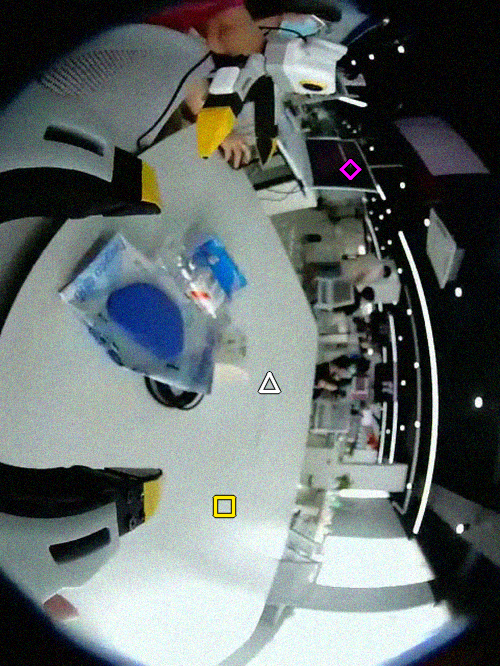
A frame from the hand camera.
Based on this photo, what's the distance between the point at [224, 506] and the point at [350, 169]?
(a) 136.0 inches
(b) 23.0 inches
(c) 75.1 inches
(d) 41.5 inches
d
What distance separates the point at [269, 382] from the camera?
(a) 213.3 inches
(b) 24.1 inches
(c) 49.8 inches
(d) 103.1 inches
b
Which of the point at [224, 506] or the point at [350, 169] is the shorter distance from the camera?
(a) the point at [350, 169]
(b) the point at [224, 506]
b
